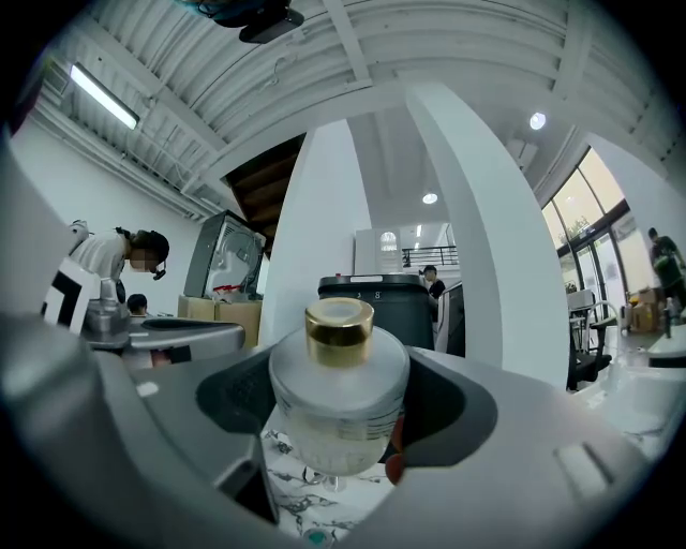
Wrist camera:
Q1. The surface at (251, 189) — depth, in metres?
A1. 1.872 metres

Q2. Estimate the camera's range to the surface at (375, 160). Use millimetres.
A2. 4108 millimetres

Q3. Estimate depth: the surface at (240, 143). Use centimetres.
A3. 119.4 centimetres

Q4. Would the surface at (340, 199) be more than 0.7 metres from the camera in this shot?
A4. yes

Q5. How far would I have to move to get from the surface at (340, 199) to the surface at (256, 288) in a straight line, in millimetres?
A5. 1261 millimetres

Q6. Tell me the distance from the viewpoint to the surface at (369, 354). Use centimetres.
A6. 8.6 centimetres

